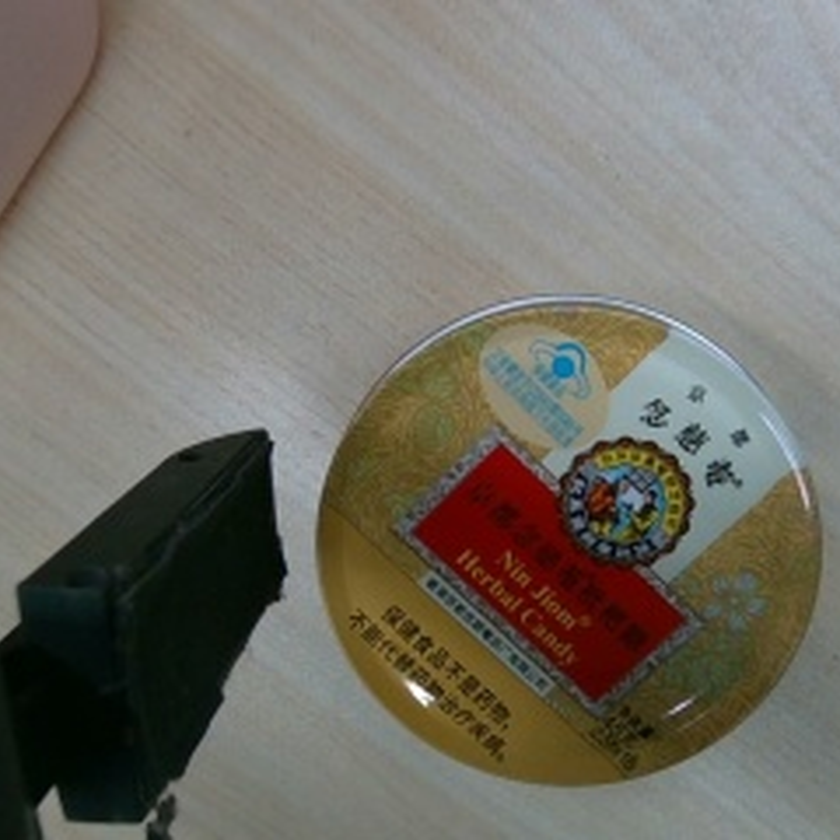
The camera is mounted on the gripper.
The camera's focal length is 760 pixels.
Depth to the round gold candy tin, please. No need to be exact. ~104 mm.
What's the actual width across the round gold candy tin? No need to be exact. ~69 mm.
